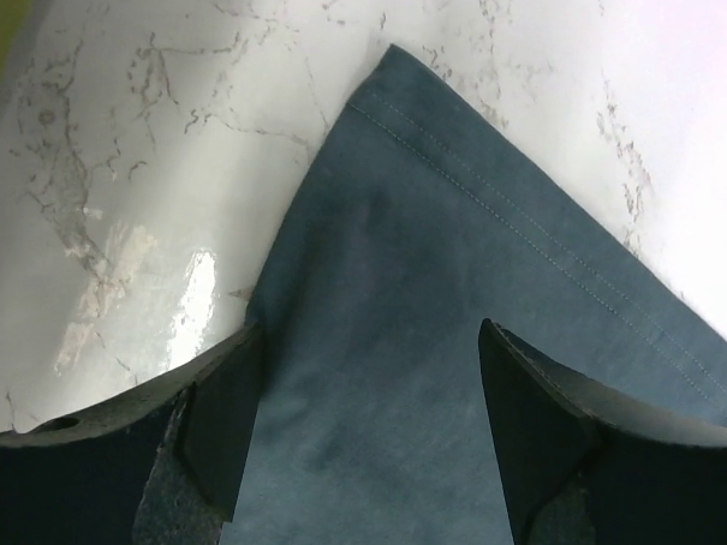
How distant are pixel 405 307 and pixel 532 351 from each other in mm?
51

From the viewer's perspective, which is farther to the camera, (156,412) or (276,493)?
(276,493)

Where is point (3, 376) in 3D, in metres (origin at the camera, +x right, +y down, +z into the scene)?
(-0.113, 0.033, 0.148)

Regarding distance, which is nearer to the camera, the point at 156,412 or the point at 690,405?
the point at 156,412

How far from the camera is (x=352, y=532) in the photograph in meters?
0.168

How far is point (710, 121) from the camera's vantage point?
0.522 feet

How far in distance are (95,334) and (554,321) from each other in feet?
0.500

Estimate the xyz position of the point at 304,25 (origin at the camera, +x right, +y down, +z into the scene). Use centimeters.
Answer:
(-1.8, -7.4, 14.2)

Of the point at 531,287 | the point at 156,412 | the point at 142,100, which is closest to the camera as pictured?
the point at 156,412

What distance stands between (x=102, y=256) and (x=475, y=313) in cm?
12.1

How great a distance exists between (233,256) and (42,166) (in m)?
0.061

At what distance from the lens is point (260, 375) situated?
0.141 m

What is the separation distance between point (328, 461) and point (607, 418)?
0.364ft

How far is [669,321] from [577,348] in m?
0.037

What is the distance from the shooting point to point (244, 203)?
0.485 feet

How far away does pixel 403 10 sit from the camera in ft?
0.472

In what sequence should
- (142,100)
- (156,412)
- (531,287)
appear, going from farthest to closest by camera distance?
1. (531,287)
2. (142,100)
3. (156,412)

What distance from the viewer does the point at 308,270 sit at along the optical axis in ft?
0.499

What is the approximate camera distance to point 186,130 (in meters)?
0.143

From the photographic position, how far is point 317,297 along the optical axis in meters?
0.154

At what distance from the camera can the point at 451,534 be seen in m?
0.172

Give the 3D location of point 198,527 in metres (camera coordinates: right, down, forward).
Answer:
(-0.033, 0.051, 0.094)

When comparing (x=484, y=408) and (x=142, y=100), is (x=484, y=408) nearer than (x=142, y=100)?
No
